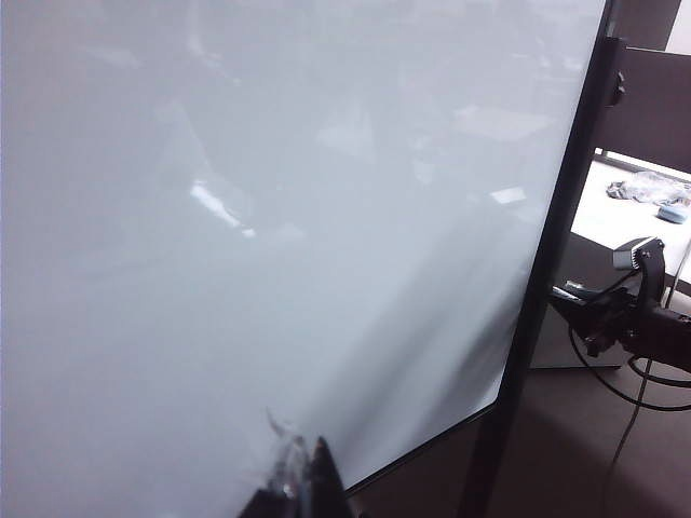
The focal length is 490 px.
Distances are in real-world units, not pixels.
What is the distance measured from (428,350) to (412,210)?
185mm

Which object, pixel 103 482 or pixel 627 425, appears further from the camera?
pixel 627 425

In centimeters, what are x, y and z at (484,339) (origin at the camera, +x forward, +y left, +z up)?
(61.6, -16.3, -9.9)

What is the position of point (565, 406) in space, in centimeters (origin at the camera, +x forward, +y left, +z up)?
(172.3, -73.6, -51.1)

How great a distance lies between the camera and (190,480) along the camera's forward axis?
0.402 metres

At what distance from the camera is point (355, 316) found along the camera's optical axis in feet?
1.458

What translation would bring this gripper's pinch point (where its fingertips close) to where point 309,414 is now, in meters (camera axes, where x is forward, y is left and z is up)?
(0.367, 0.033, -0.108)

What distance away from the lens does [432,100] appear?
1.287 ft

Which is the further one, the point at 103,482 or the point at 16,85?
the point at 103,482

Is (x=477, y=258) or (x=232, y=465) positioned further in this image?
(x=477, y=258)

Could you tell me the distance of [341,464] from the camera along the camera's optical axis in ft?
1.741

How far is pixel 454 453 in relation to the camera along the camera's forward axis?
150.4 cm

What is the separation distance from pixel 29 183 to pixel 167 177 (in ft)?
0.223

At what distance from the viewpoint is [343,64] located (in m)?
0.327

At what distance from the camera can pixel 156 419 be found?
1.162 ft

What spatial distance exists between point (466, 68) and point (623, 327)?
343mm

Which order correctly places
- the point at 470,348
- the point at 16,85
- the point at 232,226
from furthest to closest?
1. the point at 470,348
2. the point at 232,226
3. the point at 16,85

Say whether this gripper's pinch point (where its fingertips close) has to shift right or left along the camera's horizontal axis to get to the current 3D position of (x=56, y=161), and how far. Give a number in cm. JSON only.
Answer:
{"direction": "left", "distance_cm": 13.9}

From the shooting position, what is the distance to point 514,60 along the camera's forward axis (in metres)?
0.433

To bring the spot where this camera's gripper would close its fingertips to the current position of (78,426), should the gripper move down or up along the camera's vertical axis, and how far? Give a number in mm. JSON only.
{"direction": "down", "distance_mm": 70}

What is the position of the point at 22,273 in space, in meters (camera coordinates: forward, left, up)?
(0.258, 0.174, -0.007)

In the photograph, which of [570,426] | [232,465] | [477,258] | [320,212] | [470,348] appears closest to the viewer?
[320,212]

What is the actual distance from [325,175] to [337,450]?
1.004ft

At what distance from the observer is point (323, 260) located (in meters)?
0.392

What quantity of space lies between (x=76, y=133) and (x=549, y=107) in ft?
1.396

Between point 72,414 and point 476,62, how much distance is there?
1.290 feet

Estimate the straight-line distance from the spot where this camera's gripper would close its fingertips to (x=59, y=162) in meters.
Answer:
0.223
